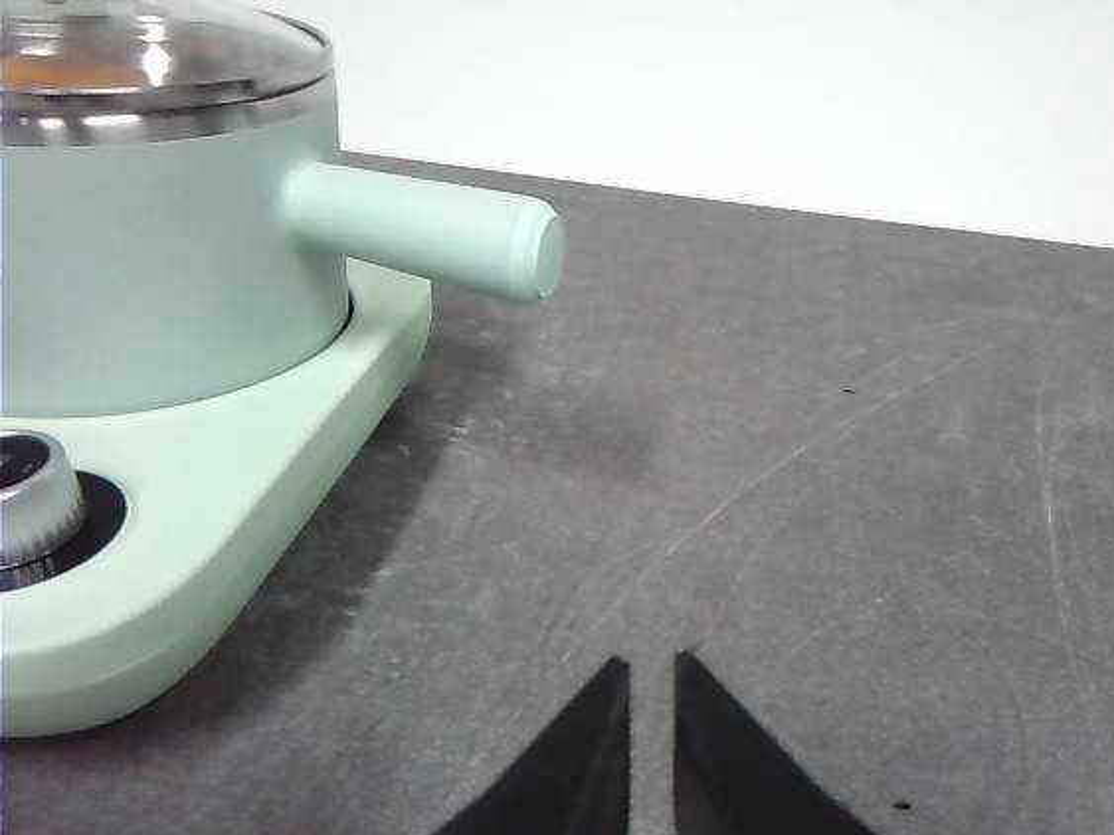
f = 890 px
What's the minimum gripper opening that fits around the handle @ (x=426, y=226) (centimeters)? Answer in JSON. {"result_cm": 2.9}
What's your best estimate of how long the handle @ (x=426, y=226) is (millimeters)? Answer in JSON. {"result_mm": 88}
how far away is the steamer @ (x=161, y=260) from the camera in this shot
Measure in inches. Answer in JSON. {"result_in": 10.0}
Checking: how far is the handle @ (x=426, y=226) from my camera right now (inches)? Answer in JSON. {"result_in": 10.5}
